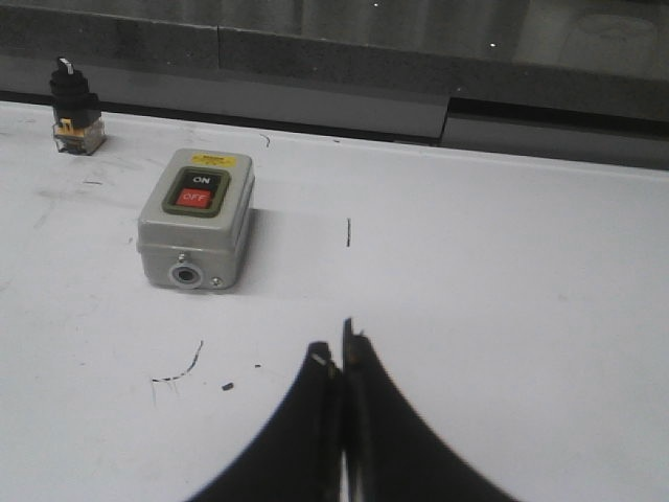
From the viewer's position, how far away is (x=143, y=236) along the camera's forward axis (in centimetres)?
30.4

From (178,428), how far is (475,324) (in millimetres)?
188

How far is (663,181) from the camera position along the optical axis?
520 mm

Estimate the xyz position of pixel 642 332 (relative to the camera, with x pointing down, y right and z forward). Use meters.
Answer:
(0.061, 0.204, 0.341)

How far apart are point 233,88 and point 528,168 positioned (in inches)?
11.89

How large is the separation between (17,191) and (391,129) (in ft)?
1.114

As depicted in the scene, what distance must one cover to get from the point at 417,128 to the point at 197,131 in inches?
8.71

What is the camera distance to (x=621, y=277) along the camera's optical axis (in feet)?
1.266

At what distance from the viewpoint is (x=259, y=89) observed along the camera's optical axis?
509mm

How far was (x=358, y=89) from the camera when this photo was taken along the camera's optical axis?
1.634ft

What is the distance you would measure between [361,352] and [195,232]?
0.713ft

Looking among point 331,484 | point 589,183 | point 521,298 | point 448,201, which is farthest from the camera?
point 589,183

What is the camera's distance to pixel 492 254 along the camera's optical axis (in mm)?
393

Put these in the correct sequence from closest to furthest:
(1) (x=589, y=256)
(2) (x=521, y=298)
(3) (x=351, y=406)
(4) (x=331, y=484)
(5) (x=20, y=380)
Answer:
1. (4) (x=331, y=484)
2. (3) (x=351, y=406)
3. (5) (x=20, y=380)
4. (2) (x=521, y=298)
5. (1) (x=589, y=256)

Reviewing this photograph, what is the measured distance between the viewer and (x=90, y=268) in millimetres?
336

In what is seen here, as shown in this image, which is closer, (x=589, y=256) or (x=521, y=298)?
(x=521, y=298)

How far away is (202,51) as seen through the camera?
0.472 m

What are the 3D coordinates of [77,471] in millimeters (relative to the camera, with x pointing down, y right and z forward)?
(104, -113, 232)

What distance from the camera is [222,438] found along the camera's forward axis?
25.2cm

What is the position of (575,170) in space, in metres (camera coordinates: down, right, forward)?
(-0.068, 0.244, 0.519)

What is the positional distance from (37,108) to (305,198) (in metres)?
0.293

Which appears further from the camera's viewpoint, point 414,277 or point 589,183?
point 589,183
